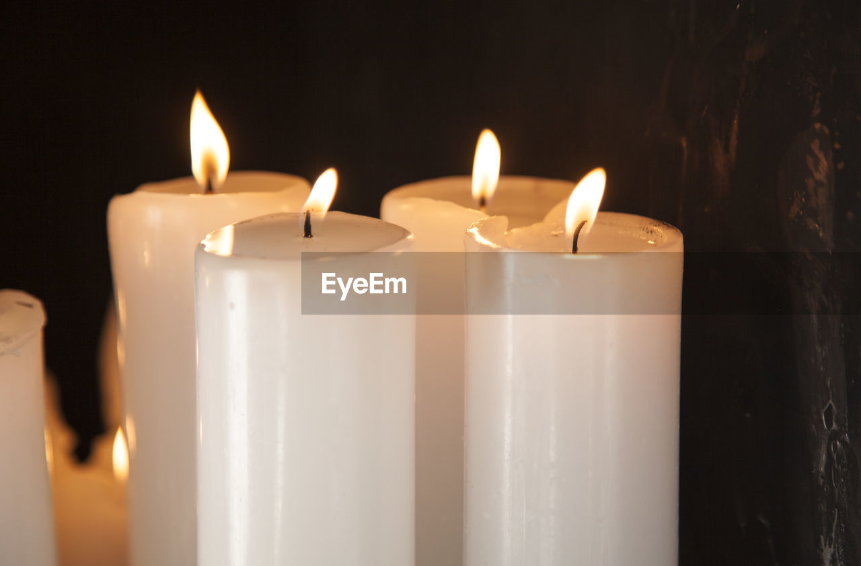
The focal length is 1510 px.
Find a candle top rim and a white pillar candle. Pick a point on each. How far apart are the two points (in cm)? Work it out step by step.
Candle top rim: pixel (603, 223), depth ≈ 51.5 cm
White pillar candle: pixel (572, 394), depth ≈ 47.3 cm
Gap across the image ≈ 5.7 cm
Depth gap = 51.5 − 47.3 = 4.2 cm
Total distance = √(gap across the image² + depth gap²) = √(5.7² + 4.2²) = 7.1 cm
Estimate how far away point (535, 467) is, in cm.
47.9
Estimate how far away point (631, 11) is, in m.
0.58
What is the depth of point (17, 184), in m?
0.75
